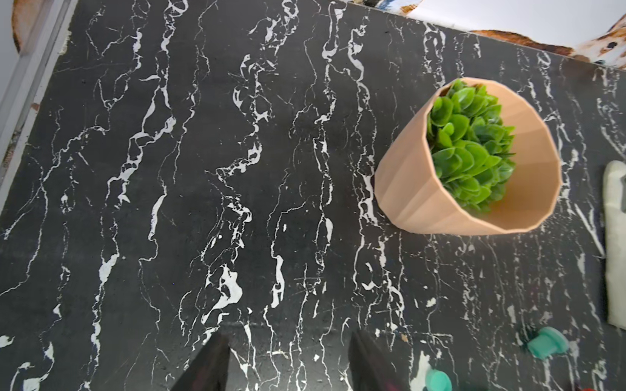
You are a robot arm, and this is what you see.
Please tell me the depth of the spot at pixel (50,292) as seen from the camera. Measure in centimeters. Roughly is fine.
Depth: 22 centimeters.

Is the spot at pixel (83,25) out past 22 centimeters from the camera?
Yes

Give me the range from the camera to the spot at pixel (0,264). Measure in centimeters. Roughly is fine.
21 centimeters, roughly.

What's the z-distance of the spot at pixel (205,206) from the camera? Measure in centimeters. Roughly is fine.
Looks like 27 centimeters.

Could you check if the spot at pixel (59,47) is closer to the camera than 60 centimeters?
Yes

